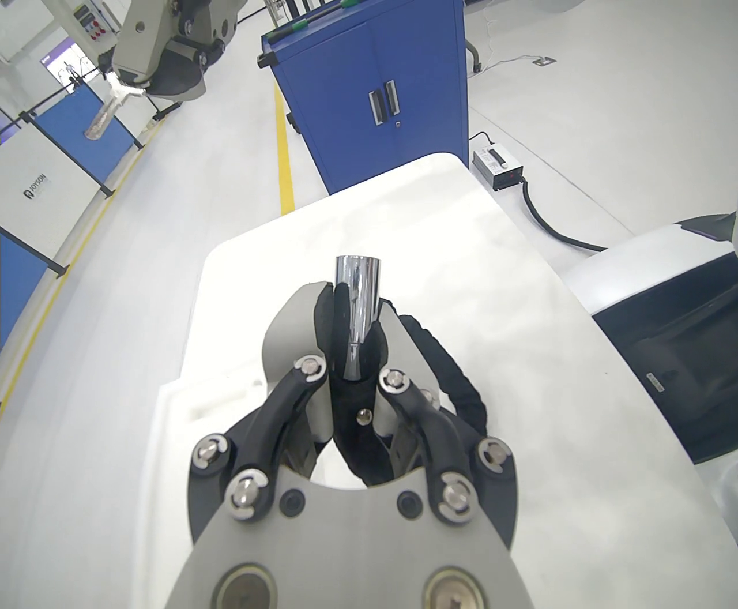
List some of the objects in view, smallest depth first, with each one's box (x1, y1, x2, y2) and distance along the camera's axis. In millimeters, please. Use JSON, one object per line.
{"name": "white plastic tray", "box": [131, 362, 365, 609], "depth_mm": 390}
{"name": "blue metal cabinet", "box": [259, 0, 468, 193], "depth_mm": 914}
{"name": "silver power supply box", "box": [472, 144, 523, 191], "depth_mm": 1276}
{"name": "blue partition panel", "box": [36, 87, 133, 181], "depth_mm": 3083}

